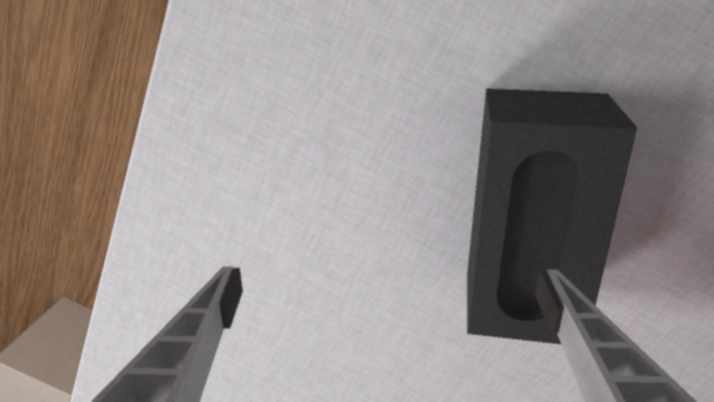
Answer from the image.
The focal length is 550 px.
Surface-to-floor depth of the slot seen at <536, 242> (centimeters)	0.8 cm
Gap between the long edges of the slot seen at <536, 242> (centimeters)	2.3 cm
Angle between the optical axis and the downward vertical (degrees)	28°
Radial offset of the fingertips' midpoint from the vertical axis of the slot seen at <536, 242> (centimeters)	4.9 cm
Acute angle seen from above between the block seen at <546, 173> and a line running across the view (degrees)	90°
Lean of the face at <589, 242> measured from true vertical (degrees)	90°
